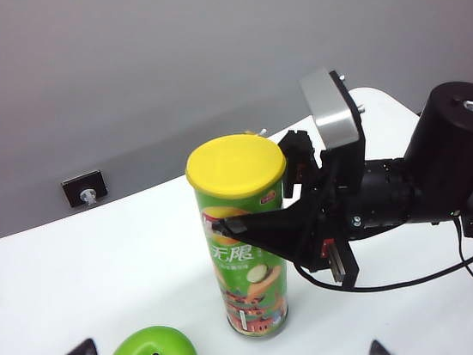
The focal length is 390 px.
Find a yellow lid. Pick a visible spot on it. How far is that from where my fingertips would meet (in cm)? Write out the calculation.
Where the fingertips would meet: at (230, 354), depth: about 9.5 cm
Yellow lid: at (231, 167), depth: about 27.1 cm
Ahead = object depth - fingertip depth = 27.1 - 9.5 = 17.6 cm
Right of the fingertips: about -1.6 cm
Down from the fingertips: about -5.9 cm
Straight-line distance = sqrt(ahead^2 + right^2 + down^2) = sqrt(17.6^2 + (-1.6)^2 + (-5.9)^2) = 18.6 cm
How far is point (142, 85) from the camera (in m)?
0.811
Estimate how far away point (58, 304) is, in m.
0.422
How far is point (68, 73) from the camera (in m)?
0.705
